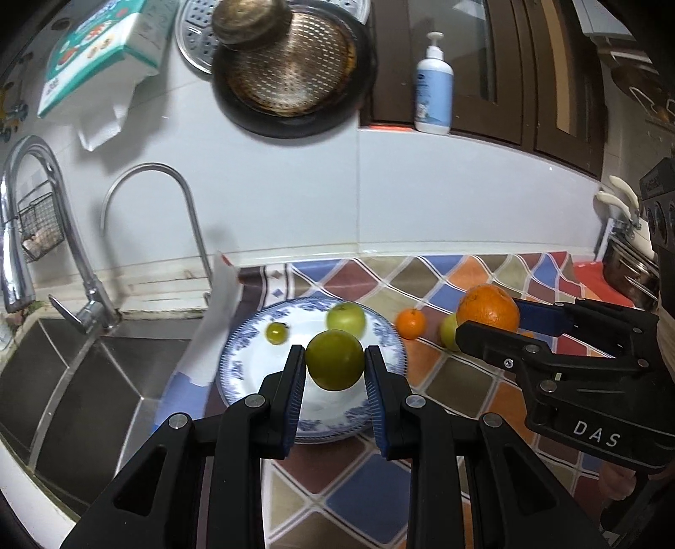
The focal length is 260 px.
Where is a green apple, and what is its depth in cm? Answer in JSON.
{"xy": [346, 319], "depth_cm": 30.0}
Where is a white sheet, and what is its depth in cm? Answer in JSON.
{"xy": [215, 326], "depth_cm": 31.9}
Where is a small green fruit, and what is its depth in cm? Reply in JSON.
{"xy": [276, 333], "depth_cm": 31.2}
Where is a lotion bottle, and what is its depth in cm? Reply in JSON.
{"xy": [433, 89], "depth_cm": 29.4}
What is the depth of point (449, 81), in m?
0.283
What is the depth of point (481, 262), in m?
0.421
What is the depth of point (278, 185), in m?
0.367
